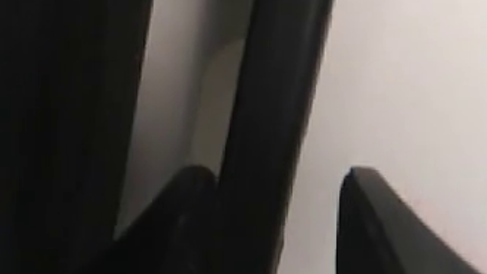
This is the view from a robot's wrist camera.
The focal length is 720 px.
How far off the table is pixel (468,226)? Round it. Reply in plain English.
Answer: It's 0.00 m up.
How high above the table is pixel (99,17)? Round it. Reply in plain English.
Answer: It's 0.04 m up.
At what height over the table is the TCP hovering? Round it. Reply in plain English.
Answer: I'd estimate 0.05 m.
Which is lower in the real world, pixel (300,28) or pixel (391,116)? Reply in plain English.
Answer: Pixel (391,116) is lower.
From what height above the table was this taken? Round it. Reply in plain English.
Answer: It's 0.16 m up.
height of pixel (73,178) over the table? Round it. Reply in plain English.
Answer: It's 0.04 m up.
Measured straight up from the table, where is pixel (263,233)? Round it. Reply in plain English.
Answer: Its height is 0.04 m.
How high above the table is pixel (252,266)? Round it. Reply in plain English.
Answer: Its height is 0.04 m.
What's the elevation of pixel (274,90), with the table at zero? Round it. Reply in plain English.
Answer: Its height is 0.04 m.
